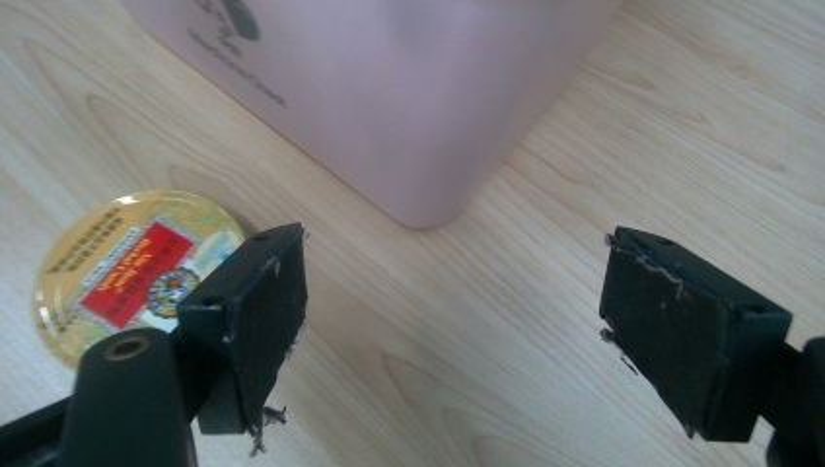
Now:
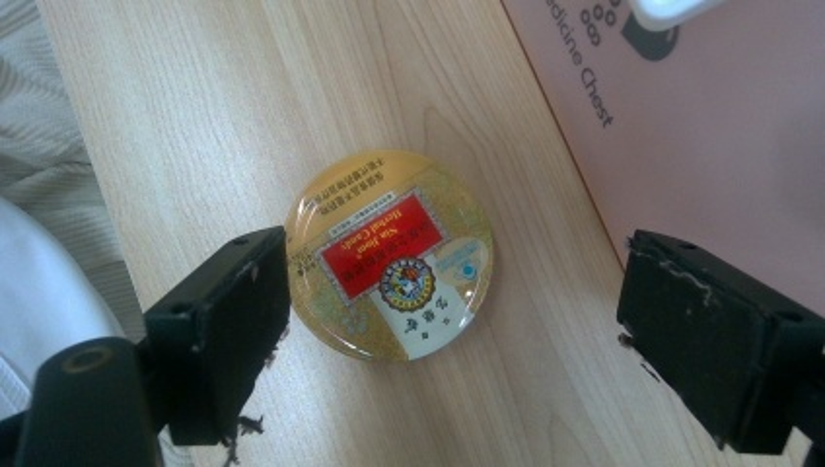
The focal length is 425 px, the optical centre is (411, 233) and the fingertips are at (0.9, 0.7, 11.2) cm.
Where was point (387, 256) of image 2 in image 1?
[146, 278]
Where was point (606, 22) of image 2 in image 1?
[231, 35]
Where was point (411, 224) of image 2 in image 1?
[161, 244]
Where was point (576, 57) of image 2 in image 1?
[242, 72]
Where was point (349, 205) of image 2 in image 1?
[96, 253]
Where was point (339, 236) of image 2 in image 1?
[94, 282]
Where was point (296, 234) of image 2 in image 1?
[49, 298]
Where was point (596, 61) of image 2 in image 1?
[248, 66]
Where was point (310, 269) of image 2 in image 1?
[71, 322]
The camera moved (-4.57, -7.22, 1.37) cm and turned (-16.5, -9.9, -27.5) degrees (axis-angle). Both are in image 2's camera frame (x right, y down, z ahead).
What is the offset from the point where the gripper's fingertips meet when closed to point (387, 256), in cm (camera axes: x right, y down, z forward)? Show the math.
In image 1: (146, 278)
Lens distortion: small
With the camera's turn undone = (146, 278) rotated by (16.5, 9.9, 27.5) degrees = (264, 53)
Shift in y = 53 − 256 = -203 px
Pixels from centre = 53 − 233 = -180 px
Depth = (focal length × move down − pixels from centre × move ahead) ÷ shift = (425 × (-7.22) − (-180) × 1.37) ÷ (-203) = (-3068.5 − (-246.6)) ÷ (-203) = -2821.9 ÷ (-203) = 13.9 cm
Right of the camera = (x − centre x) × depth ÷ focal length = (387 − 411) × 13.9 ÷ 425 = -0.8 cm
Down from the camera = (y − centre y) × depth ÷ focal length = (256 − 233) × 13.9 ÷ 425 = 0.8 cm
From the fingertips = (right, down, depth) − fingertips = (-0.8, 0.8, 13.9) − (0.9, 0.7, 11.2) = (-1.7, 0.1, 2.7) cm
Between the fingers? no
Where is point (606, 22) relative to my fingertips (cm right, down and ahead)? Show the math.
In image 1: (231, 35)
Lens distortion: small
With the camera's turn undone = (231, 35) rotated by (16.5, 9.9, 27.5) degrees = (441, -186)
Shift in y = -186 − 22 = -208 px
Pixels from centre = -186 − 233 = -419 px
Depth = (focal length × move down − pixels from centre × move ahead) ÷ shift = (425 × (-7.22) − (-419) × 1.37) ÷ (-208) = (-3068.5 − (-574.03)) ÷ (-208) = -2494.47 ÷ (-208) = 12.0 cm
Right of the camera = (x − centre x) × depth ÷ focal length = (606 − 411) × 12.0 ÷ 425 = 5.5 cm
Down from the camera = (y − centre y) × depth ÷ focal length = (22 − 233) × 12.0 ÷ 425 = -6.0 cm
From the fingertips = (right, down, depth) − fingertips = (5.5, -6.0, 12.0) − (0.9, 0.7, 11.2) = (4.6, -6.7, 0.8) cm
Between the fingers? no
